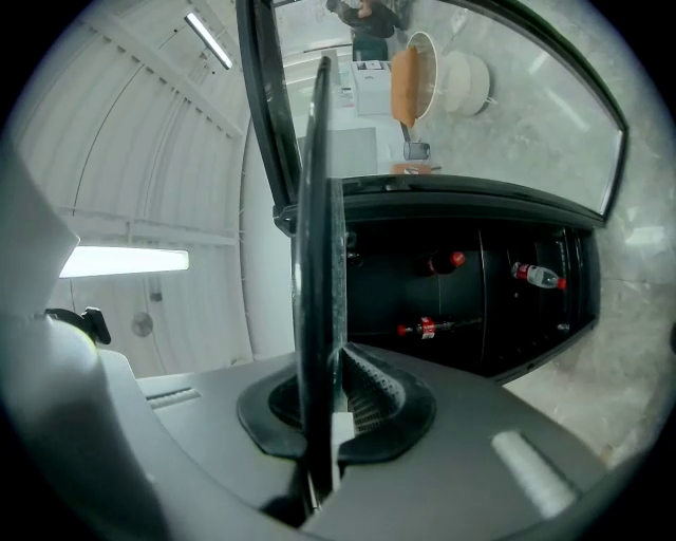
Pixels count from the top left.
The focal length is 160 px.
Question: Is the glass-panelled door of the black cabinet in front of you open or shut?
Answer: The glass-panelled door is open.

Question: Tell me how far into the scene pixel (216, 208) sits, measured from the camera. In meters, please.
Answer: 1.83

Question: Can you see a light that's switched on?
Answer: Yes, on the ceiling.

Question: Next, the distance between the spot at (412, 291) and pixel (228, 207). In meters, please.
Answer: 2.65

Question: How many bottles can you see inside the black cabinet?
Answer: Three bottles.

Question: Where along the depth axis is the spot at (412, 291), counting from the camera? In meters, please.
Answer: 0.45

